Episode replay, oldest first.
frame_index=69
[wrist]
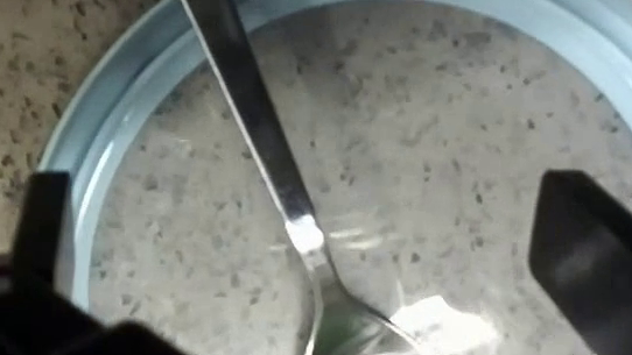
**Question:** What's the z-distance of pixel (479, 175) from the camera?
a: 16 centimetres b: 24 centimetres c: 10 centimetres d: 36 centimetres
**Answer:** b

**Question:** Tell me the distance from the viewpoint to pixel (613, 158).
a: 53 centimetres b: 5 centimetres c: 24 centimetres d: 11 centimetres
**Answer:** c

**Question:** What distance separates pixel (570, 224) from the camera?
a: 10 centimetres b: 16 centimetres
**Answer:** b

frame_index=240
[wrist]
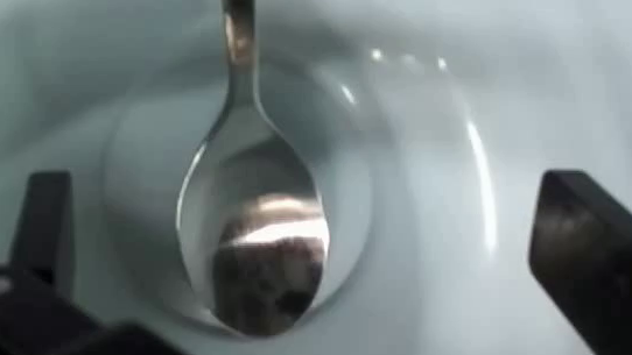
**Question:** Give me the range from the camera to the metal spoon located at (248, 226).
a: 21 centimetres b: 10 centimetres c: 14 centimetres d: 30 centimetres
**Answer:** a

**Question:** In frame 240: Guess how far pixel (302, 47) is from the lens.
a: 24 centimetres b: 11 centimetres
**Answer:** a

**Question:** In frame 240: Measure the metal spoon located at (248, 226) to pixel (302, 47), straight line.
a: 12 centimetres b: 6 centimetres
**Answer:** b

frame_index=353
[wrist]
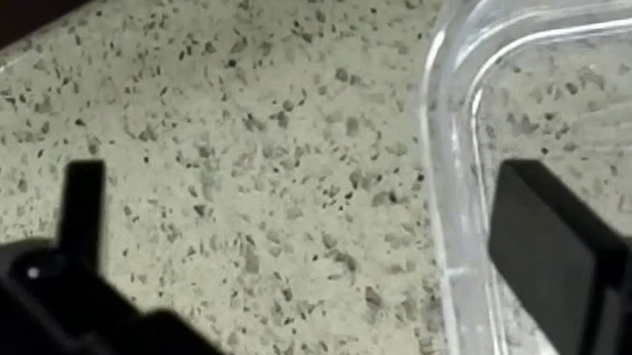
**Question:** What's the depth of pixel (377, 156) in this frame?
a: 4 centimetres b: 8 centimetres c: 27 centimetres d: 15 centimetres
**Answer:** c

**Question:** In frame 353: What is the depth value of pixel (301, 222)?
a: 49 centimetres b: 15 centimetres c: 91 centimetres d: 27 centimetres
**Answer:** d

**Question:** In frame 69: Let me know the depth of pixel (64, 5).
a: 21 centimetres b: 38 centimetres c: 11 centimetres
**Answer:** a

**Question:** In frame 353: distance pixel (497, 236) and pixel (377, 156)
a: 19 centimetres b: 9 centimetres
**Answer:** b

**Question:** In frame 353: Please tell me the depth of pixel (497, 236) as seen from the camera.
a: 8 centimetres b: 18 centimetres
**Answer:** b

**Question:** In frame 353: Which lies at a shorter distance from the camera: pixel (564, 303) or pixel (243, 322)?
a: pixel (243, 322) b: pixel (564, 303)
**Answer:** b

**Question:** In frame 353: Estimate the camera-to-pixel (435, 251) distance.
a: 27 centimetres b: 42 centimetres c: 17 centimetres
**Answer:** a

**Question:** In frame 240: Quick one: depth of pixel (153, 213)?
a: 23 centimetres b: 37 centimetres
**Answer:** a

